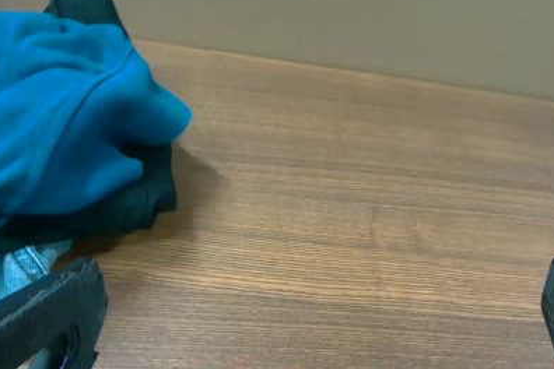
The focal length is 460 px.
Q1. Under 10 centimetres from my fingertips to the royal-blue shirt at pixel column 13, row 112? (Y/N)
A1. N.

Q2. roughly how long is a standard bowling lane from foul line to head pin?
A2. It's 60 feet, or about 18.3 meters.

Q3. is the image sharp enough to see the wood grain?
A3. Yes, the grain lines show up clearly even though the image is a bit soft.

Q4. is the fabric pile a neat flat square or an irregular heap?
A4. an irregular, crumpled heap

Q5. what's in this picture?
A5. A pile of blue, black and light blue fabric sits at the left of a brown wood-grain surface, with dark gripper parts at the edges.

Q6. side-to-side offset of the black garment at pixel column 90, row 7 from fingertips
A6. 19.8 centimetres to the left.

